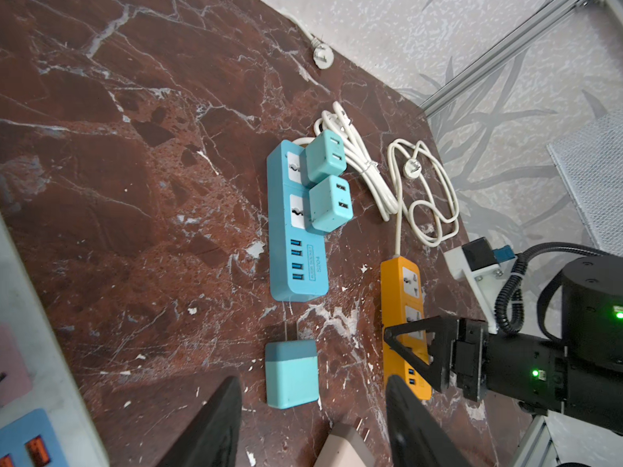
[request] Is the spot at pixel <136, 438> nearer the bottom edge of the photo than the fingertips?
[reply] Yes.
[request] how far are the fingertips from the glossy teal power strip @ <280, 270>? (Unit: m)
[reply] Estimated at 0.16 m.
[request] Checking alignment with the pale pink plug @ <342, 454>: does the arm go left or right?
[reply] Right, no doubt.
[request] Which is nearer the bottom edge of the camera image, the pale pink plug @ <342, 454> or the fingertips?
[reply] The pale pink plug @ <342, 454> is nearer the bottom of the camera image than the fingertips.
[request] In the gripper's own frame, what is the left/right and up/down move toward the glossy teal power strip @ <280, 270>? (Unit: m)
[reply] The gripper should go 0.03 m left and 0.05 m down.
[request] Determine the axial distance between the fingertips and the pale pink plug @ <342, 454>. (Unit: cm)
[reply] That'd be 6 cm.
